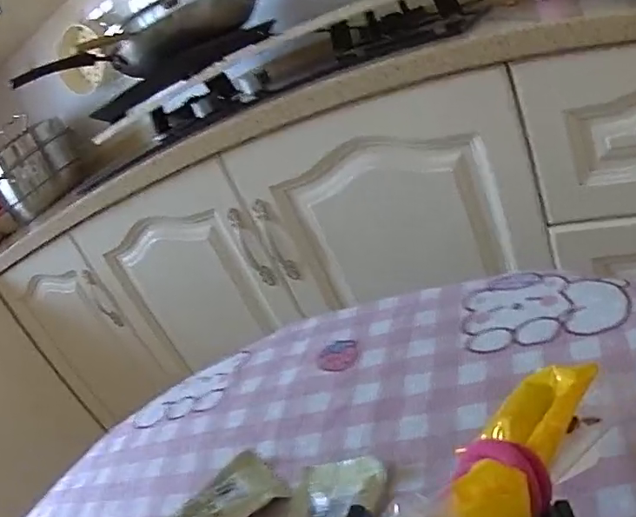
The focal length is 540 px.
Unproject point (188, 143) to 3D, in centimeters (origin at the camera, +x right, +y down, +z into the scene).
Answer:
(-19.3, -17.1, 75.7)

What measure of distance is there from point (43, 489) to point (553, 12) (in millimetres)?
1421

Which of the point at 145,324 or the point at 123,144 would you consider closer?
the point at 145,324

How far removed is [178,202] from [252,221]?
13.0 cm

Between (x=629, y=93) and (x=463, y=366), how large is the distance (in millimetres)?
464

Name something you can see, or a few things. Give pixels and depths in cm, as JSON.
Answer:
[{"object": "yellow bag", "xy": [503, 498], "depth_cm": 9.7}]

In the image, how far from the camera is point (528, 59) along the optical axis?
53.7 cm

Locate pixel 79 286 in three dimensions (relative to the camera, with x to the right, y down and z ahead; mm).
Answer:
(-498, 30, 1037)

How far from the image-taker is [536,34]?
516 millimetres

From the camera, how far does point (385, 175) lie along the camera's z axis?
26.84 inches

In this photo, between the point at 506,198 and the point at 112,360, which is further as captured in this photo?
the point at 112,360

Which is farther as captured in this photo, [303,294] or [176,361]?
[176,361]

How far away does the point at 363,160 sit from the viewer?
680 mm

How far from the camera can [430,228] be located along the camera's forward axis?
700mm

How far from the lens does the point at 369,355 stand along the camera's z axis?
0.833ft

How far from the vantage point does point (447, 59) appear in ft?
1.872

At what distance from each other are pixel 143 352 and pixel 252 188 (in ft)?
1.664

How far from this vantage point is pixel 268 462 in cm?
22.3
